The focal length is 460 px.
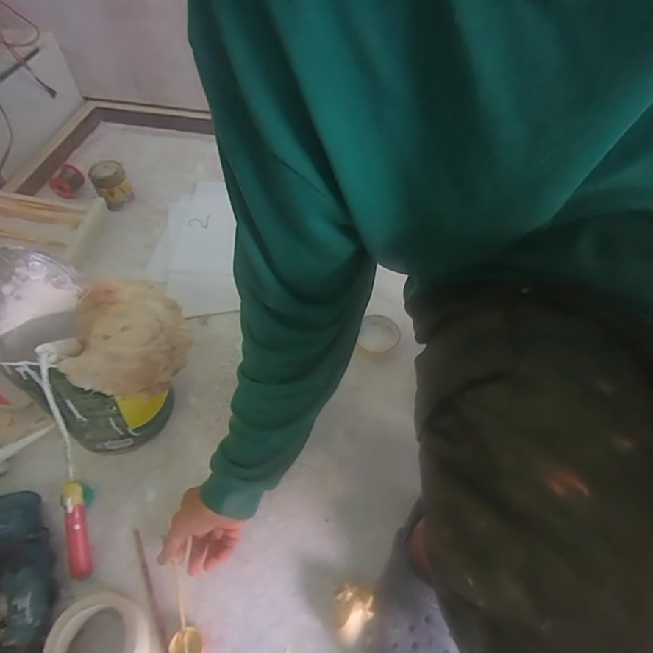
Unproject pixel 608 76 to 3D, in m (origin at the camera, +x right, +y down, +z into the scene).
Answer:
(0.114, -0.101, 0.193)

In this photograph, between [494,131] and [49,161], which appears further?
[49,161]

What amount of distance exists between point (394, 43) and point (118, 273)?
0.838m

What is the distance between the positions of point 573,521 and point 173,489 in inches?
22.35

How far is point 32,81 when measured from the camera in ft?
3.514

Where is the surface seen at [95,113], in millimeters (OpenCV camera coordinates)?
(-599, -552, 1213)

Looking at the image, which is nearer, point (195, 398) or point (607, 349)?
point (607, 349)

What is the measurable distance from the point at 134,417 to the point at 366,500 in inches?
13.73

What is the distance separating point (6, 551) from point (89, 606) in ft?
0.420

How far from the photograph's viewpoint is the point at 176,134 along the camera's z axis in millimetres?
1192

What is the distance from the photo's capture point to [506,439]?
270 mm

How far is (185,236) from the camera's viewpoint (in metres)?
0.963

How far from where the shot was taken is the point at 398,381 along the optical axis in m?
0.750

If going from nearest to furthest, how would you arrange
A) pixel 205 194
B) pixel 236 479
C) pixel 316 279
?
pixel 316 279, pixel 236 479, pixel 205 194

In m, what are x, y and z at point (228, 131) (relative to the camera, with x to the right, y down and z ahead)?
(-0.058, -0.116, 0.278)

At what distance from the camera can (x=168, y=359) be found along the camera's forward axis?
601mm

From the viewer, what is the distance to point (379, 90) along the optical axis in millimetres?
235

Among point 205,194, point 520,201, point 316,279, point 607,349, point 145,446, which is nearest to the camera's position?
point 520,201

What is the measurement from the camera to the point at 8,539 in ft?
1.844

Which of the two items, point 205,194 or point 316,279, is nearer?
point 316,279

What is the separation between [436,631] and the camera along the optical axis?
1.669ft

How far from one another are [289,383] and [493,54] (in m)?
0.313

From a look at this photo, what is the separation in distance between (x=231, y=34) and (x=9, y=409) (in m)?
0.738
